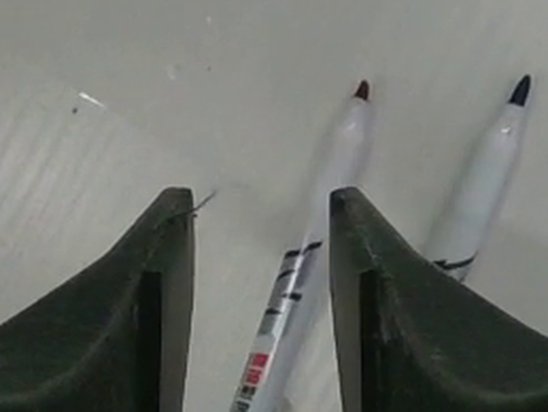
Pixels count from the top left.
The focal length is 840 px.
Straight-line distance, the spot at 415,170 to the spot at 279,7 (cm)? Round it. 5
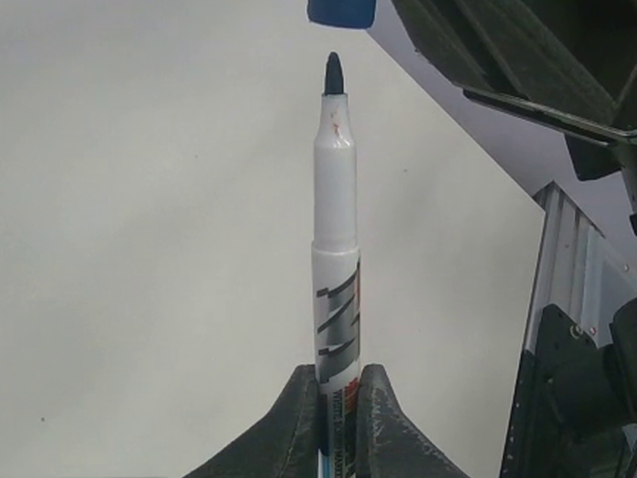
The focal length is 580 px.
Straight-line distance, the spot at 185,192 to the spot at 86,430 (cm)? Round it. 15
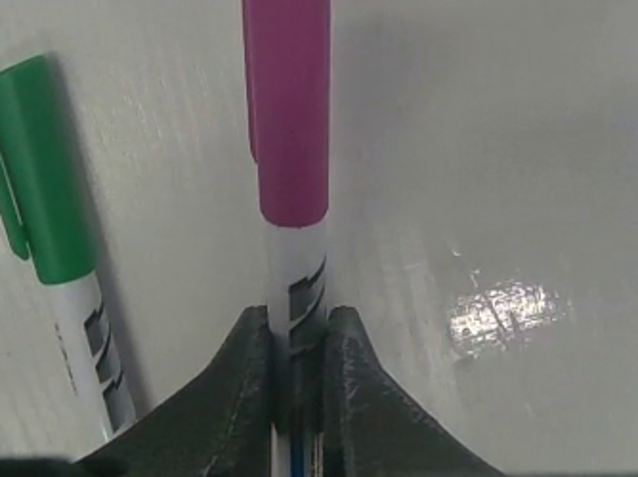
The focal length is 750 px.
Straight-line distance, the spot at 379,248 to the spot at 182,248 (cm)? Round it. 4
